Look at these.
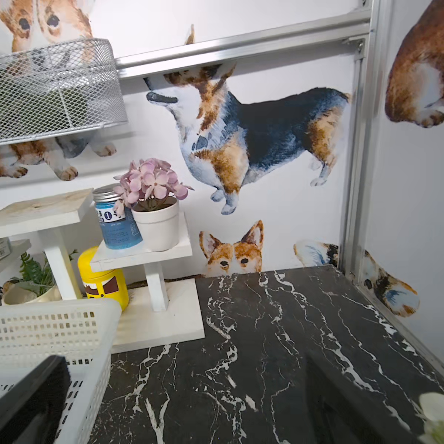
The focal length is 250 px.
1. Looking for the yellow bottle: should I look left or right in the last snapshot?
left
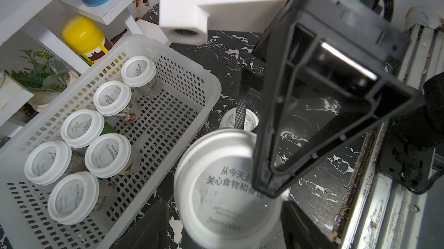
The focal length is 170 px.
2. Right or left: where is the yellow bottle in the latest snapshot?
left
